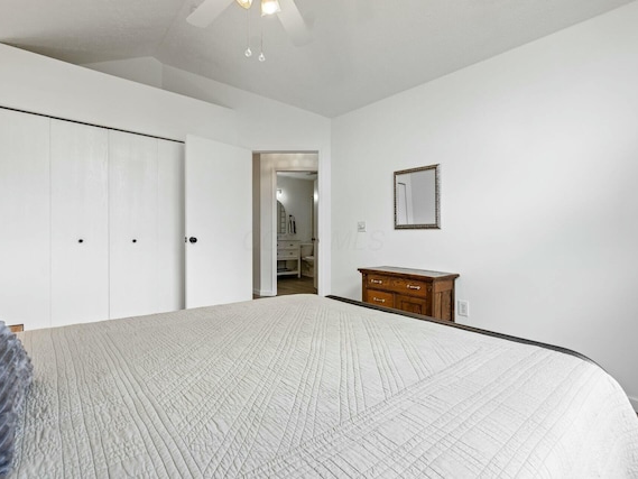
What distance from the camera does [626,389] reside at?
75.6 inches

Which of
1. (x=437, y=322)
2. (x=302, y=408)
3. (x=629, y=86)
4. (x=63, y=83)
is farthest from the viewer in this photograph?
(x=63, y=83)

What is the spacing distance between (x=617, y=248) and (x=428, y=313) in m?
1.19

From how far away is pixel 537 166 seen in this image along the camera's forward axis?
2.25 m

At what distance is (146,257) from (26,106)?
1.44 meters

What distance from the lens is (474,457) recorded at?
0.51 meters

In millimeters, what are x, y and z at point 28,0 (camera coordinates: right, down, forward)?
(-1845, -1516, 1995)

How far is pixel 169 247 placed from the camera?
3.17 meters

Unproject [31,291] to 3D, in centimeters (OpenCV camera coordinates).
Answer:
(-219, 39, 240)

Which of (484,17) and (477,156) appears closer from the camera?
(484,17)

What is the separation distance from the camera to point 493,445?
541mm

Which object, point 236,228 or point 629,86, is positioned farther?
point 236,228

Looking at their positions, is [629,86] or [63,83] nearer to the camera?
[629,86]

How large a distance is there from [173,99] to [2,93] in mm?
1256

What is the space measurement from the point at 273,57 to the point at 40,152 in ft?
6.77

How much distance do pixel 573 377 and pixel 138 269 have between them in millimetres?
3154

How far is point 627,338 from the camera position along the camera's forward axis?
1.91 meters

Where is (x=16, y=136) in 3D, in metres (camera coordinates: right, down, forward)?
(-2.24, -0.76, 2.32)

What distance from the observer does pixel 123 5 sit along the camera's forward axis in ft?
7.65

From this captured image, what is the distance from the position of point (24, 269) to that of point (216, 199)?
162cm

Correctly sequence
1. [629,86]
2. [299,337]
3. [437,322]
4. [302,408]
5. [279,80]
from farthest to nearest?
1. [279,80]
2. [629,86]
3. [437,322]
4. [299,337]
5. [302,408]

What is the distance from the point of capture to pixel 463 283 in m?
2.65

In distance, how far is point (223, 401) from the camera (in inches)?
26.8
